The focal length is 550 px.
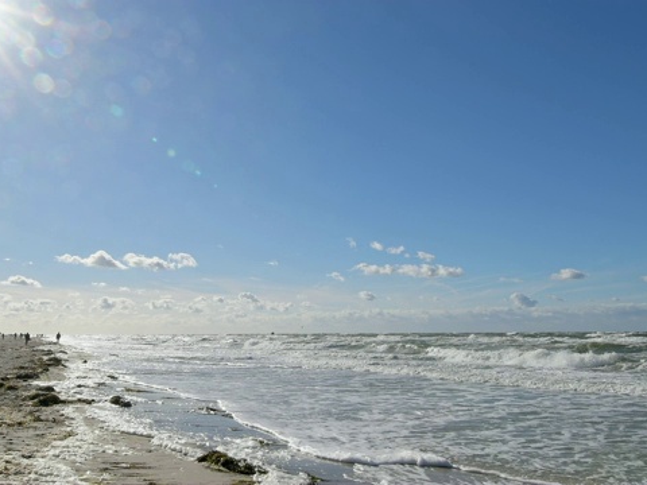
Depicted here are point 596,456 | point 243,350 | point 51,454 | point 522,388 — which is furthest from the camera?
point 243,350

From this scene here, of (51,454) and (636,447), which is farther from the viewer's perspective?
(636,447)

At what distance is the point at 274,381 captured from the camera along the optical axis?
80.7ft

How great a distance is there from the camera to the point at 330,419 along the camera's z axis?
557 inches

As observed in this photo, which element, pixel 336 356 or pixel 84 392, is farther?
pixel 336 356

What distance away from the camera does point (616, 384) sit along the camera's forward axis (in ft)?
74.4

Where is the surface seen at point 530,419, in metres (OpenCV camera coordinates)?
(5.22, 4.51, 14.34)

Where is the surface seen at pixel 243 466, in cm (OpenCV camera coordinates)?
(-124, 346, 838)

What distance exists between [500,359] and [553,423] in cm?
2709

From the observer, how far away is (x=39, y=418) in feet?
37.7

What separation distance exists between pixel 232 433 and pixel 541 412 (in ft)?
28.5

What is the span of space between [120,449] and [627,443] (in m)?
9.86

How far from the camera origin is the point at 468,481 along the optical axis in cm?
867

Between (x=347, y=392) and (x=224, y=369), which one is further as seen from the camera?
(x=224, y=369)

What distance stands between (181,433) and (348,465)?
4105 mm

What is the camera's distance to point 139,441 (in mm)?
10178

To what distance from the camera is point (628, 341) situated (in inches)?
1702

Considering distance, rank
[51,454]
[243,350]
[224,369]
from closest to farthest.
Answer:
[51,454], [224,369], [243,350]

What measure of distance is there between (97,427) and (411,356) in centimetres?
3658

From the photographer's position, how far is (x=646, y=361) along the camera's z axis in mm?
31760

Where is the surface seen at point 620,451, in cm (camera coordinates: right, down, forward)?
(556, 395, 1074)

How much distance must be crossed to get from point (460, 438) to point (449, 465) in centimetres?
238

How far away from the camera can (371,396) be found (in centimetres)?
1904
